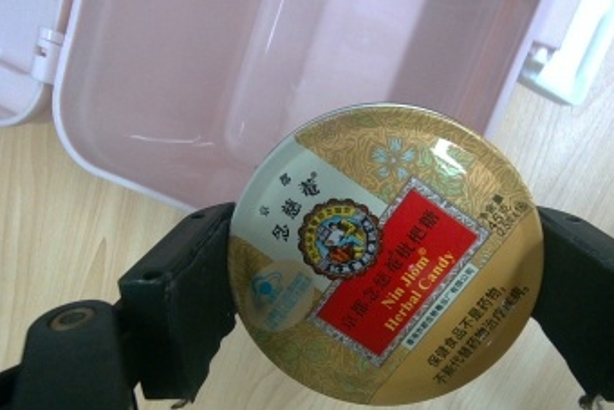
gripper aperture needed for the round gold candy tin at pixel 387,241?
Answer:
6.8 cm
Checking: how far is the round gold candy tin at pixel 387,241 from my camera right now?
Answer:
8.3 cm
